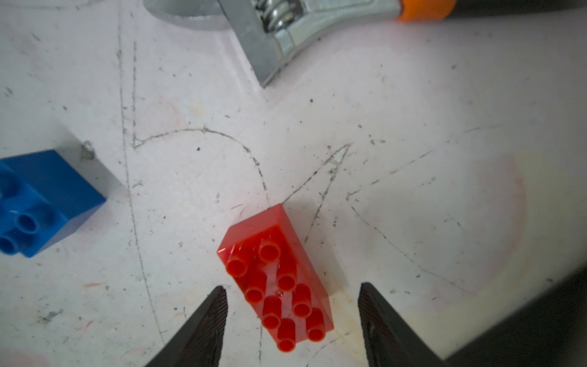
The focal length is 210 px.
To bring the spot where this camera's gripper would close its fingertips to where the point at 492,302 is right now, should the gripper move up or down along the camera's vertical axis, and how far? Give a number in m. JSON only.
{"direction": "down", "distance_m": 0.018}

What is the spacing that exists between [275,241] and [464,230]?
102 millimetres

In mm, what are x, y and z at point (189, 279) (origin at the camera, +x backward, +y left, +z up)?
(-119, 59, -54)

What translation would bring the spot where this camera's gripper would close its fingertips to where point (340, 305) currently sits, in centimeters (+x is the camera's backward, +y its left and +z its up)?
(-3.0, -2.9, -2.1)

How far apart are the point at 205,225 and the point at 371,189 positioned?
88 mm

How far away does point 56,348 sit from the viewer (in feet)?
0.45

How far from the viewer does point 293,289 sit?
0.288ft

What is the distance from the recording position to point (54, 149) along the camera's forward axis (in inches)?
3.81

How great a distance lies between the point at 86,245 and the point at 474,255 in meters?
0.21

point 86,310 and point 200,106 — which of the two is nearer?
point 200,106

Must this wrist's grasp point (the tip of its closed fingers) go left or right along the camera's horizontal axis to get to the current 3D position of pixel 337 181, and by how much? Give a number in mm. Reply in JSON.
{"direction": "right", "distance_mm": 23}

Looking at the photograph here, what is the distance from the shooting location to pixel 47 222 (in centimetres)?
8.4

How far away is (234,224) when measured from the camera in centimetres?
10.9

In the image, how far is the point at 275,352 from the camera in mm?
137

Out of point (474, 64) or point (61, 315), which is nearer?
point (474, 64)

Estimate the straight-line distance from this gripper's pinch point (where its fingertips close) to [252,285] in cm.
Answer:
2.0

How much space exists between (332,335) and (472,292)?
0.09 metres

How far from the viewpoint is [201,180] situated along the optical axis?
0.10 metres

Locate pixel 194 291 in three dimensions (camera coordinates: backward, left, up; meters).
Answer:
(-0.122, 0.057, -0.062)

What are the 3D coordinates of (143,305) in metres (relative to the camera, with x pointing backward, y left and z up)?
(-0.125, 0.090, -0.072)

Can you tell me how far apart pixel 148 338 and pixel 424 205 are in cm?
18.4

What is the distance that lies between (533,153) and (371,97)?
8.3 cm

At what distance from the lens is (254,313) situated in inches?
5.00

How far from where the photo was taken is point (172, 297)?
0.405 feet

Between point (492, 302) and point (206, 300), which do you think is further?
point (492, 302)
